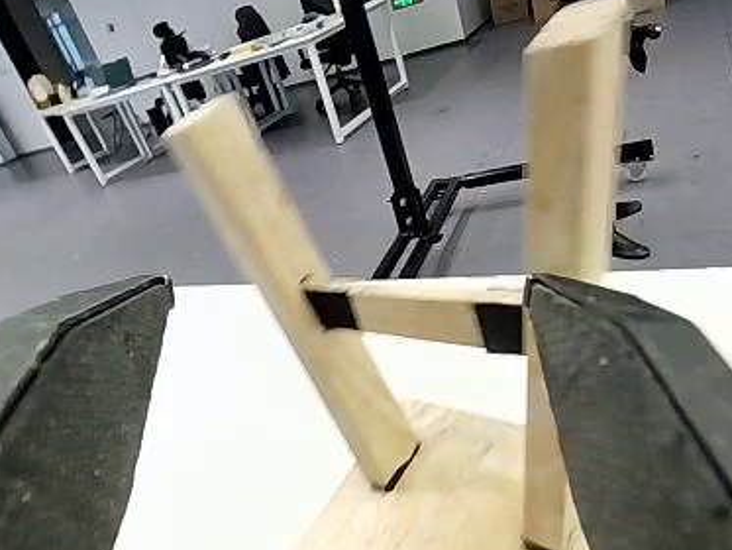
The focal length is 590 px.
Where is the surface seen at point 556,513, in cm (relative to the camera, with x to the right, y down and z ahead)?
(8.1, 10.1, 25.8)

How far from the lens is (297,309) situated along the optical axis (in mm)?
264

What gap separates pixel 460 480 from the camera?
32.3cm

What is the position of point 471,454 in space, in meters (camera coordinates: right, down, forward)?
(0.059, 0.100, 0.335)

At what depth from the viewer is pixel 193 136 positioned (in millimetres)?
221

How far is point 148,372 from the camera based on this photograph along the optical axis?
94 mm

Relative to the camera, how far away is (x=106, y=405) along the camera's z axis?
7.9cm

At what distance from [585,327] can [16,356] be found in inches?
2.80

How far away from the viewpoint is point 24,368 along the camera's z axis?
65 millimetres

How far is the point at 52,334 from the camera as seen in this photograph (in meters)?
0.070

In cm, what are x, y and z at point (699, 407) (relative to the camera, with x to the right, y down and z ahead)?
(3.4, 1.3, 6.1)

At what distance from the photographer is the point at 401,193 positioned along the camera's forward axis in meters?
1.925

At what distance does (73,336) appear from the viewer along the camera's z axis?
2.80 inches
